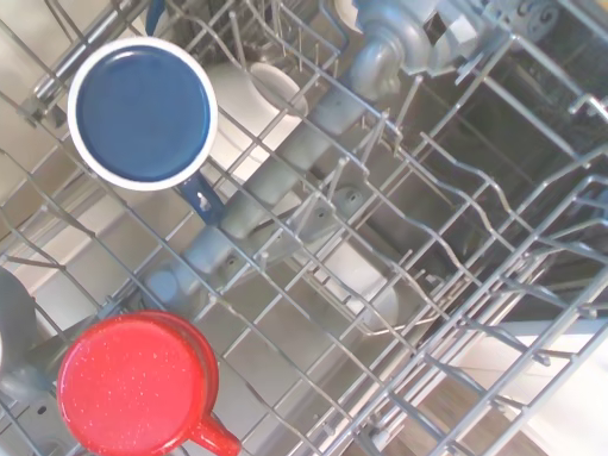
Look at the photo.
Question: Confirm or deny: the dark navy mug is wider than 0.18 m.
Answer: No

Question: From where this photo was taken, how far away is the red mug, in m?
Answer: 0.385

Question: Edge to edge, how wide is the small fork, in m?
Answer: Small fork not found

